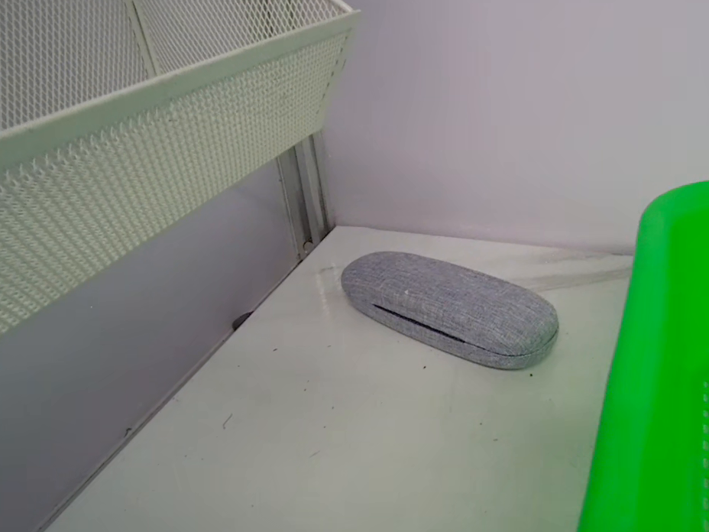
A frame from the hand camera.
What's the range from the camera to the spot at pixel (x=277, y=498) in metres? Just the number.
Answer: 0.269
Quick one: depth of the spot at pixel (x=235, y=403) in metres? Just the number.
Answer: 0.335
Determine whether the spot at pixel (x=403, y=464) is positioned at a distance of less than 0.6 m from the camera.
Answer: Yes.
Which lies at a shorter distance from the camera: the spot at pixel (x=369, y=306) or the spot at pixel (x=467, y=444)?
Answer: spot at pixel (x=467, y=444)
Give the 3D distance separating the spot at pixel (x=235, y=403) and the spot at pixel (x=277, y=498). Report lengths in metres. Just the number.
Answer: 0.080
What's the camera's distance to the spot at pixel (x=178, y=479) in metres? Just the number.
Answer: 0.293
